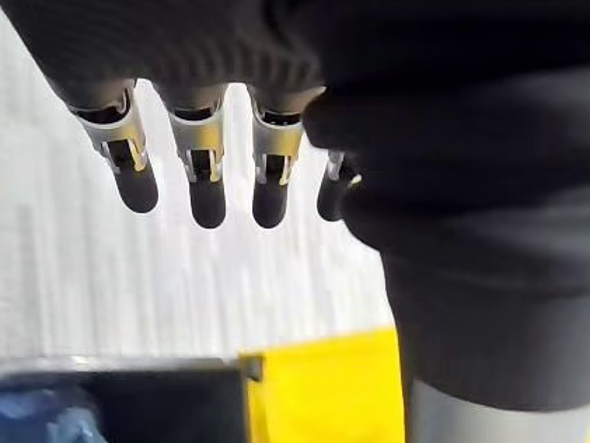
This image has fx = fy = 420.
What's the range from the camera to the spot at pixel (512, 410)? 6.7 centimetres.
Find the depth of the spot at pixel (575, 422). 6.7 centimetres.
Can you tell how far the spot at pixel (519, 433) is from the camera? 6.8 centimetres.
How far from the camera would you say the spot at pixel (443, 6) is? 5.4 centimetres.
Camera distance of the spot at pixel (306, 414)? 40.6 centimetres.
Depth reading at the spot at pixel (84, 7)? 6.7 centimetres.
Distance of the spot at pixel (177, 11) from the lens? 6.7 centimetres.
